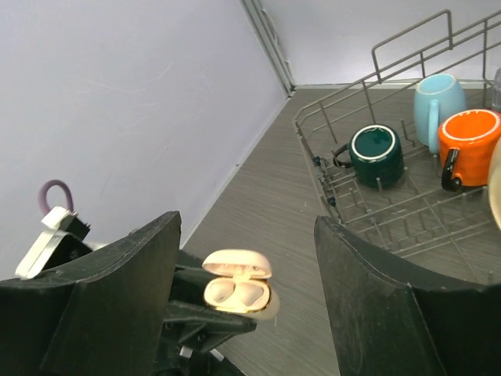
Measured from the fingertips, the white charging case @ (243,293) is 8 cm away.
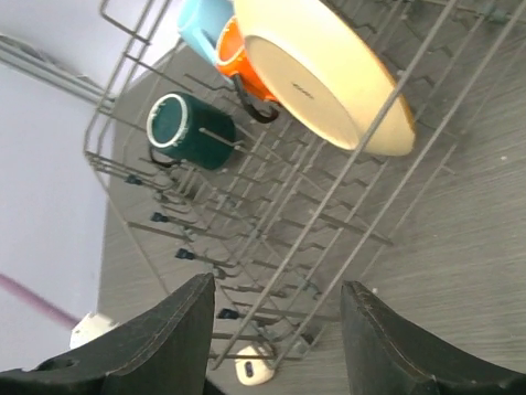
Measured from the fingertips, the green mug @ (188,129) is 42 cm away.
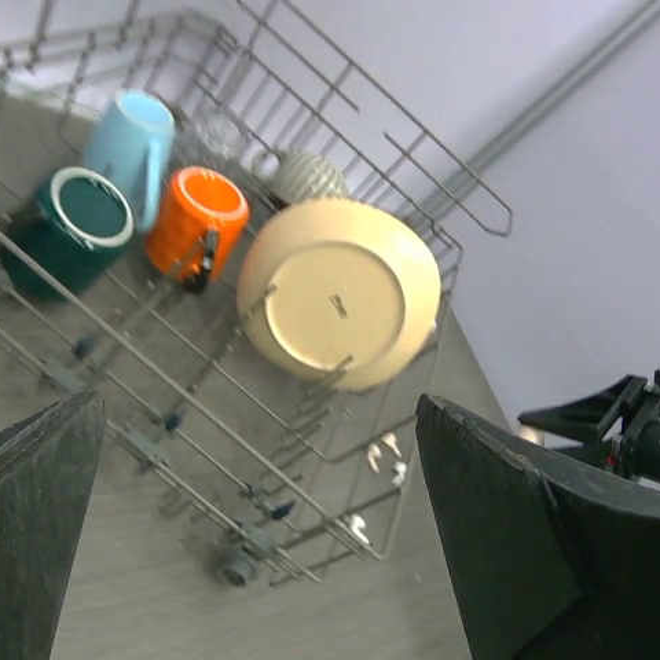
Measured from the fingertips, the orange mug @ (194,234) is 38 cm away.
